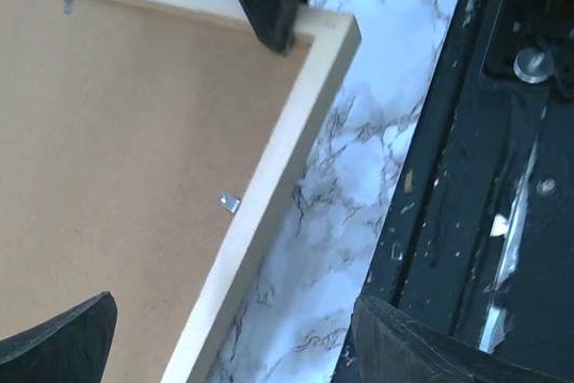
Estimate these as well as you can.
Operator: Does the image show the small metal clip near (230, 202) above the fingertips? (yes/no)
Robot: yes
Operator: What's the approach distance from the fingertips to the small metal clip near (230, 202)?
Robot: 0.082 m
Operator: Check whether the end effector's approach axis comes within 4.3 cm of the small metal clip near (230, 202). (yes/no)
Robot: yes
